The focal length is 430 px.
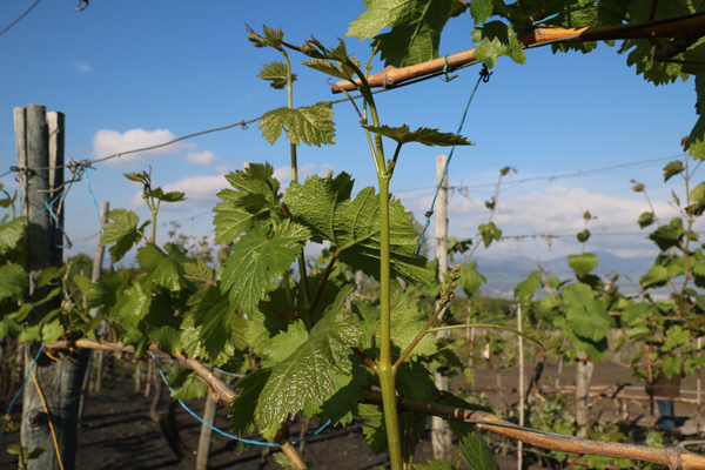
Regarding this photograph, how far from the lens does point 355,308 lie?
0.88 m

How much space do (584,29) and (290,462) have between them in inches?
43.4

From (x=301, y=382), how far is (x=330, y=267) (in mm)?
314

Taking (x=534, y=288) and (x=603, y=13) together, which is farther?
(x=534, y=288)

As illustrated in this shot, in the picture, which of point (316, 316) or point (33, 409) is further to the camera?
point (33, 409)

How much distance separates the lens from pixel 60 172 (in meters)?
2.94

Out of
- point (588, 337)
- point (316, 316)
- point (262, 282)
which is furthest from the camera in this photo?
point (588, 337)

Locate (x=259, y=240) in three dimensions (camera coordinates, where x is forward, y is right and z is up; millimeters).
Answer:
(812, -176, -10)

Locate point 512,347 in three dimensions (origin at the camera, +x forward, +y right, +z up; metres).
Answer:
(14.02, 5.21, -3.64)

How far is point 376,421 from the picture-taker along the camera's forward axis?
3.45 feet

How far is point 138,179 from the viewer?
158 cm

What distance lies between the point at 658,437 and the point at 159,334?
7.34 m

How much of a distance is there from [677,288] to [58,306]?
5.89 meters

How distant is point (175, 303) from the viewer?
5.29 ft

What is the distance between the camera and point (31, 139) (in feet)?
9.33

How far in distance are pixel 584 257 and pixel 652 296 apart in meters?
1.17

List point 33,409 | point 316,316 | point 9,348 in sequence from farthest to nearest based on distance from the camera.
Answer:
1. point 9,348
2. point 33,409
3. point 316,316

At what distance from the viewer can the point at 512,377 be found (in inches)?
463

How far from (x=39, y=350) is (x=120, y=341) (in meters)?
0.81

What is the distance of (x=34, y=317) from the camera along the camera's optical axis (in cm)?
264

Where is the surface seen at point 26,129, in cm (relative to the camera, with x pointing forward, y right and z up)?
(288, -217, 70)

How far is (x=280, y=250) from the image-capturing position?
76cm

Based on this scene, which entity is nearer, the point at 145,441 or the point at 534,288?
the point at 534,288
